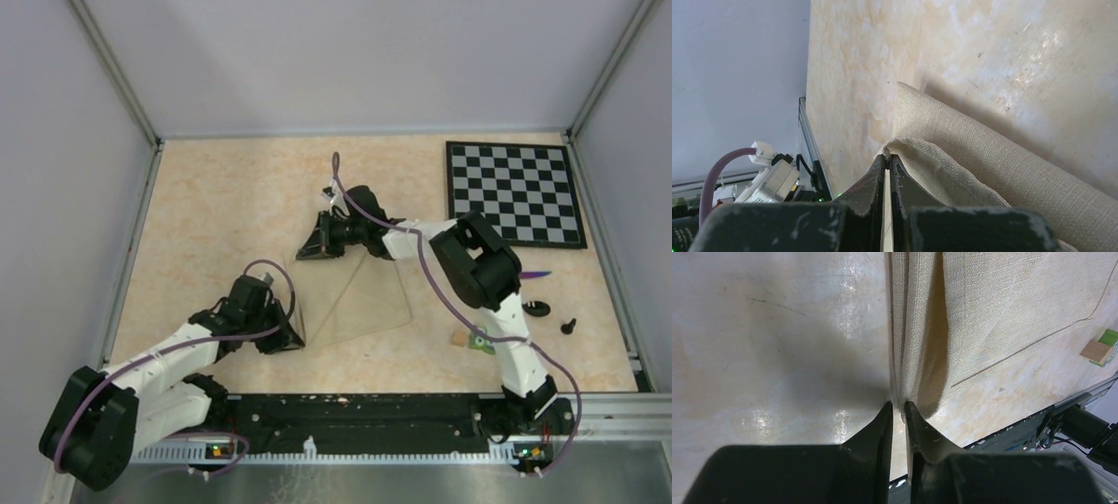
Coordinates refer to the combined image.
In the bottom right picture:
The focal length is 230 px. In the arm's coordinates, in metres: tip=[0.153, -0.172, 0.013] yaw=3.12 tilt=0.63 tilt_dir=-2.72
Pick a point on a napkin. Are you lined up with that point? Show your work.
Napkin: pixel (998, 305)
Where the gripper would land if lowered straight down: (895, 403)
Gap right in the image ~ 0.080 m
Gap up in the image ~ 0.054 m
Image right, in the arm's axes = (cos(yaw), sin(yaw)) = (cos(3.12), sin(3.12)) = (-1.000, 0.022)
Image up, in the arm's axes = (-sin(yaw), cos(yaw)) = (-0.022, -1.000)
Move = gap right * image right + gap up * image up = 0.080 * (-1.000, 0.022) + 0.054 * (-0.022, -1.000) = (-0.081, -0.052) m
Target = tip + move = (0.153, -0.172) + (-0.081, -0.052) = (0.072, -0.224) m
Distance to move = sqrt((-0.081)**2 + (-0.052)**2) = 0.096 m
Lined up (within 0.02 m)? 0.096 >= 0.02, so no
